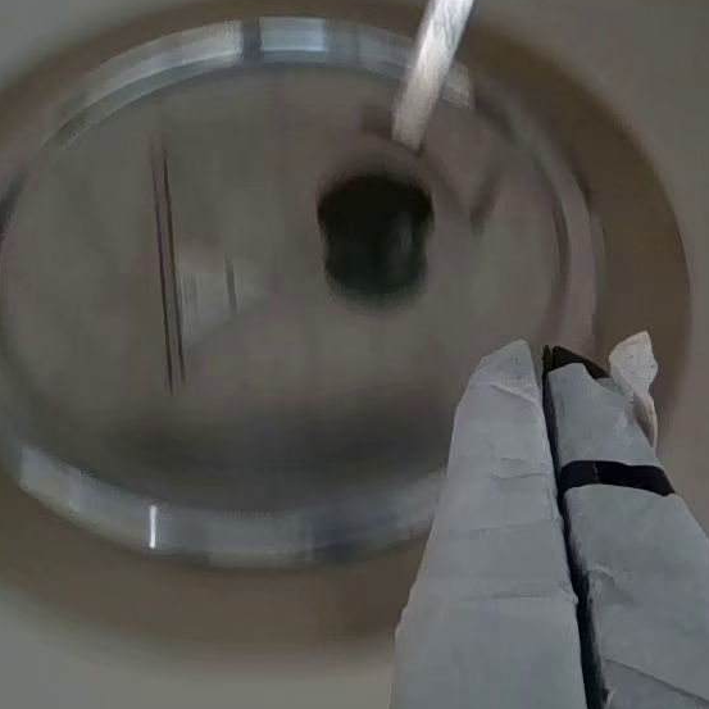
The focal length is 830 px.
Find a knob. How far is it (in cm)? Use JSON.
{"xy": [376, 233], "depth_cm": 29.9}
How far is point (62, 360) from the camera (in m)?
0.296
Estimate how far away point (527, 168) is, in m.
0.354
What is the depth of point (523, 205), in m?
0.344
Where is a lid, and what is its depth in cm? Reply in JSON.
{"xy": [227, 330], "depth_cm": 30.6}
